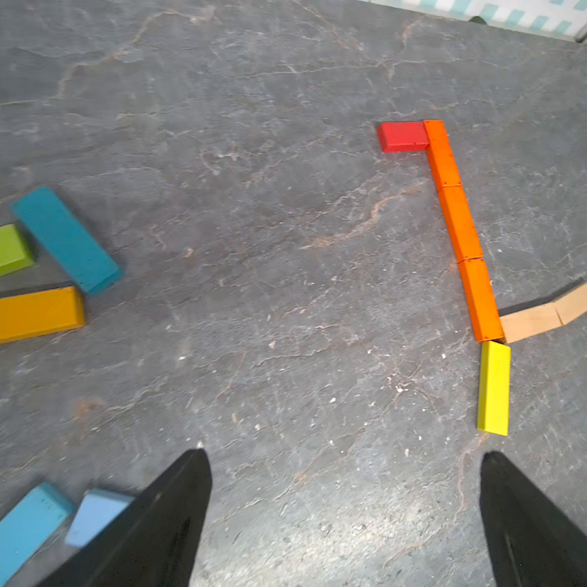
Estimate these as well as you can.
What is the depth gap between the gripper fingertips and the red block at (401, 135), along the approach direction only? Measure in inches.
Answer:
roughly 14.7 in
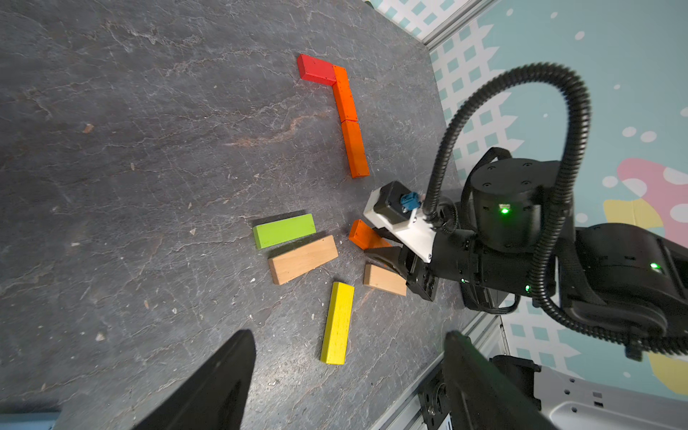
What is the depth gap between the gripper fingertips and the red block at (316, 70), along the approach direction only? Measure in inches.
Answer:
roughly 14.0 in
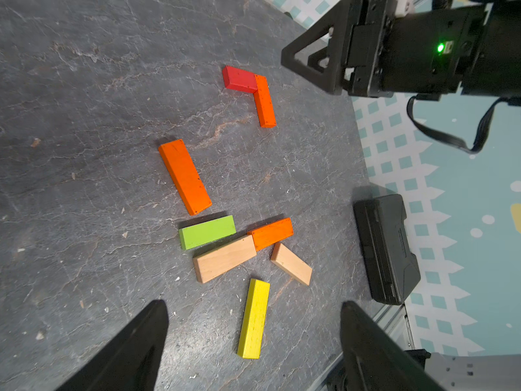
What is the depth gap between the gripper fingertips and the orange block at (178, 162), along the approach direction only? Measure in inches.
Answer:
roughly 7.6 in
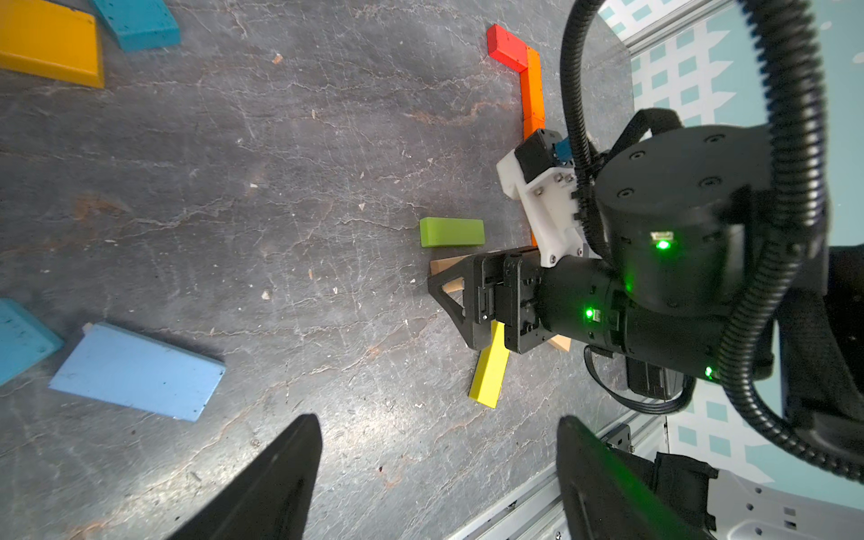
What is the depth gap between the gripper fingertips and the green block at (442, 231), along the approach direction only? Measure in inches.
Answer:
roughly 7.9 in
